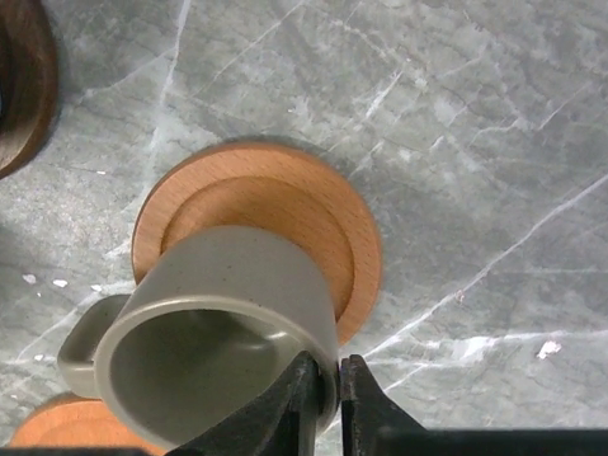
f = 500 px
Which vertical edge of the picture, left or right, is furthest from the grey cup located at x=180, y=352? right
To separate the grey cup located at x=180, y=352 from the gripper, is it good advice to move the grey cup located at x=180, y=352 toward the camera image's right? no
